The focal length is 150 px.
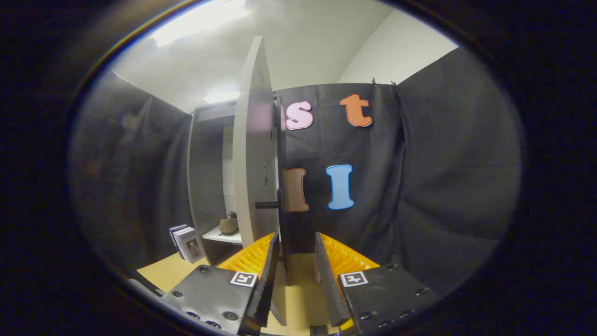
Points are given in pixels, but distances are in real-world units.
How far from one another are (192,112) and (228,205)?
112.4 centimetres

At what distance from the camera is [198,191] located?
531 mm

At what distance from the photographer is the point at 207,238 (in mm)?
493

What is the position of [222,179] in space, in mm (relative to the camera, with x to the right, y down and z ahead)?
(-450, 34, 769)

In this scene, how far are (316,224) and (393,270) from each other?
901 mm

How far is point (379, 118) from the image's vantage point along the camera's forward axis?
2.770ft

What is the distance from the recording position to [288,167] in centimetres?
92.6

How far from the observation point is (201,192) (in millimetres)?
552

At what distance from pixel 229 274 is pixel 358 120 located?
100.8 cm

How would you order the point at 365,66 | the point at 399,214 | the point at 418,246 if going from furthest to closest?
the point at 365,66 > the point at 399,214 > the point at 418,246

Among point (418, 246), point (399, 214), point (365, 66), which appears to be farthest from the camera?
point (365, 66)

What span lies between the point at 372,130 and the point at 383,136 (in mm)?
80

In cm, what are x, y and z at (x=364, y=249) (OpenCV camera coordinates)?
(42.7, 60.4, 88.1)

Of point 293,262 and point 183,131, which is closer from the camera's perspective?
point 293,262

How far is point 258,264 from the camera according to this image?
86 mm

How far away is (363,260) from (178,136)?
1449 millimetres

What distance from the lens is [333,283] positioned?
0.062 meters

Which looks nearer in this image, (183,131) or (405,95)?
(405,95)

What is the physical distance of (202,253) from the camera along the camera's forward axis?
0.701 meters

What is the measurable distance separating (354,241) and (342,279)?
99.2 cm

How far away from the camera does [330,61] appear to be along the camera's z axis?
1.559 meters

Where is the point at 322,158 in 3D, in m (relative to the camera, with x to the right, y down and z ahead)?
(0.116, -0.107, 0.903)
